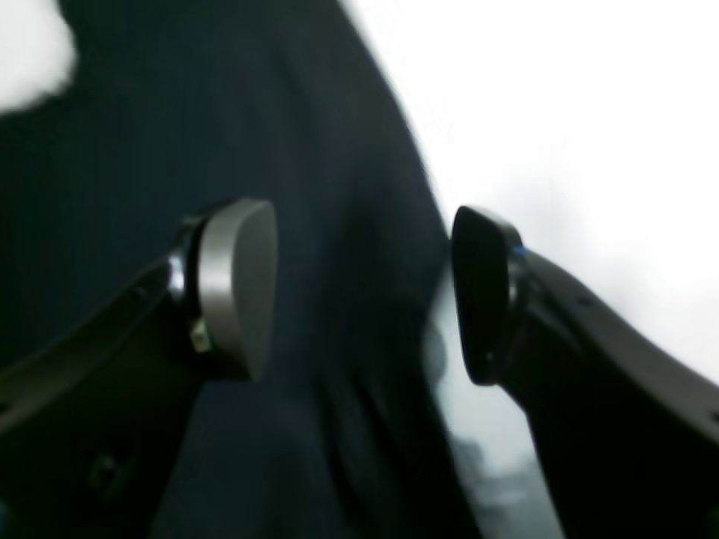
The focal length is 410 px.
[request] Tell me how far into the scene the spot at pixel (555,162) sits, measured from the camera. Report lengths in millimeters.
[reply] Approx. 198mm
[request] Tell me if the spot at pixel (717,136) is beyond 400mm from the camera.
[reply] No
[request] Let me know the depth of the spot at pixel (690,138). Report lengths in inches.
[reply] Approx. 7.1in
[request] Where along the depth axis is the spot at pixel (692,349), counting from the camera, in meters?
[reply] Approx. 0.175m
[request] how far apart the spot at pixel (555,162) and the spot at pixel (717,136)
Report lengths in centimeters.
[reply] Approx. 6.5cm
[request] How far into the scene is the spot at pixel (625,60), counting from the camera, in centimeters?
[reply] Approx. 19.1cm
